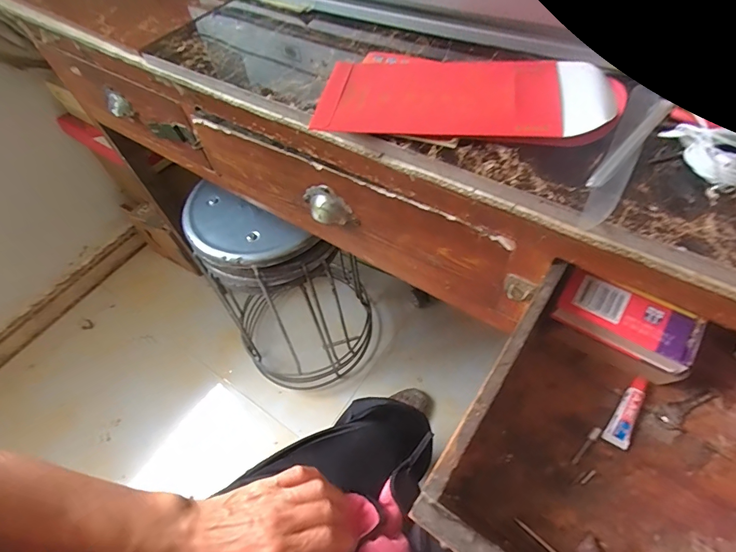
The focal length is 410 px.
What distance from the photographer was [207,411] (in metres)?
1.26

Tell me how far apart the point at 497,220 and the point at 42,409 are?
1.38 meters

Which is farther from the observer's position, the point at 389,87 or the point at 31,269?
the point at 31,269

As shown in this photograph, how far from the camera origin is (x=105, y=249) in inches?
49.06

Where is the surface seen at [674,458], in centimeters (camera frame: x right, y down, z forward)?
(25.3, 15.1, 33.7)

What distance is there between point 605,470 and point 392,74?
36.9cm

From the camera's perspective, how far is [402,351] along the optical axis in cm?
106.9

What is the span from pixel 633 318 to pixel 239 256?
1.775ft

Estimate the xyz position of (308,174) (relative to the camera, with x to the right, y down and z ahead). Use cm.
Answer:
(-6.3, -10.9, 43.8)

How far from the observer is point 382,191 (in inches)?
15.35

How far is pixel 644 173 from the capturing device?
0.25m

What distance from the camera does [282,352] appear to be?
3.498ft

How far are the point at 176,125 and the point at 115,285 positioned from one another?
2.978 ft

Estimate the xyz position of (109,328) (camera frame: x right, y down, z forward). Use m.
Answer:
(-0.751, 0.151, 1.188)

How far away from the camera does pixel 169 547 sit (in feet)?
1.05

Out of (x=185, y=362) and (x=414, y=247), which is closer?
(x=414, y=247)

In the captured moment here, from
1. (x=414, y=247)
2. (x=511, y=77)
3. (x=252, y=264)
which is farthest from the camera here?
(x=252, y=264)

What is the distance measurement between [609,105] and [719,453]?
29.5 centimetres

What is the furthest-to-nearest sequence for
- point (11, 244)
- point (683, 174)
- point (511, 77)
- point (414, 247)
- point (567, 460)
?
1. point (11, 244)
2. point (414, 247)
3. point (567, 460)
4. point (511, 77)
5. point (683, 174)

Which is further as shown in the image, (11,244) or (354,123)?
(11,244)

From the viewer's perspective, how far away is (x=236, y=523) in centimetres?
34.0

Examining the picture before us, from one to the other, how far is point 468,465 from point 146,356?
1129 millimetres

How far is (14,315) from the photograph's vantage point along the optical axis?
1111mm
